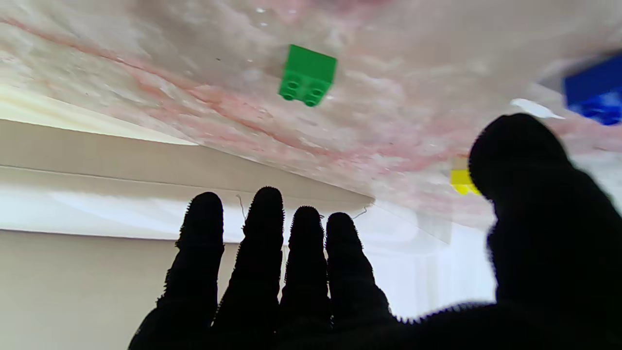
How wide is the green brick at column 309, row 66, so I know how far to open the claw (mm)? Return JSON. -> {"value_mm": 31}
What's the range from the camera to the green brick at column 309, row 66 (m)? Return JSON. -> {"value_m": 0.17}
